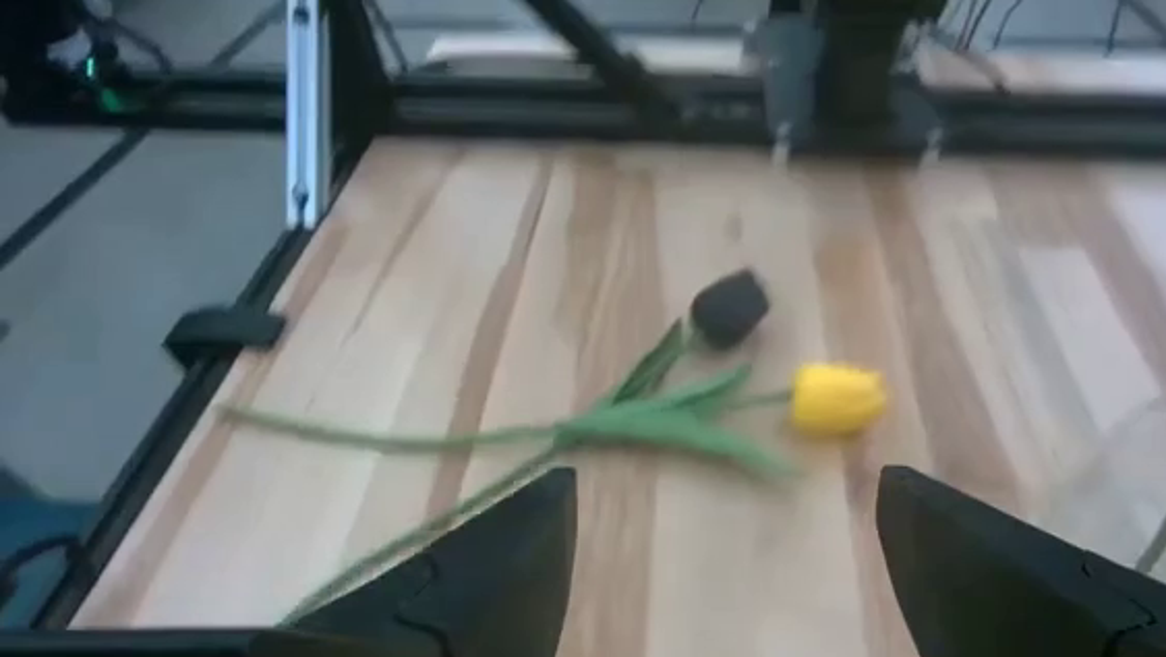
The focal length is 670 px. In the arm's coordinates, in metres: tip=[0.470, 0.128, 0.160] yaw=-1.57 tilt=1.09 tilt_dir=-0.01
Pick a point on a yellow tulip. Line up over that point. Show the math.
Yellow tulip: pixel (839, 394)
Where the gripper would land: below the image
Gap right in the image ≈ 0.073 m
Gap up in the image ≈ 0.142 m
Image right, in the arm's axes = (cos(yaw), sin(yaw)) = (cos(-1.57), sin(-1.57)) = (0.001, -1.000)
Image up, in the arm's axes = (-sin(yaw), cos(yaw)) = (1.000, 0.001)
Move = gap right × image right + gap up × image up = 0.073 × (0.001, -1.000) + 0.142 × (1.000, 0.001) = (0.142, -0.073) m
New position = tip + move = (0.470, 0.128) + (0.142, -0.073) = (0.612, 0.055) m
Length of the move = √(0.142² + (-0.073)²) = 0.160 m
Lined up to begin with (within 0.02 m)? 0.160 ≥ 0.02, so no
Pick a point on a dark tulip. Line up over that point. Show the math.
Dark tulip: pixel (730, 307)
Where the gripper would land: below the image
Gap right in the image ≈ 0.026 m
Gap up in the image ≈ 0.203 m
Image right, in the arm's axes = (cos(yaw), sin(yaw)) = (cos(-1.57), sin(-1.57)) = (0.001, -1.000)
Image up, in the arm's axes = (-sin(yaw), cos(yaw)) = (1.000, 0.001)
Move = gap right × image right + gap up × image up = 0.026 × (0.001, -1.000) + 0.203 × (1.000, 0.001) = (0.203, -0.026) m
New position = tip + move = (0.470, 0.128) + (0.203, -0.026) = (0.673, 0.102) m
Length of the move = √(0.203² + (-0.026)²) = 0.205 m
Lined up to begin with (within 0.02 m)? 0.205 ≥ 0.02, so no
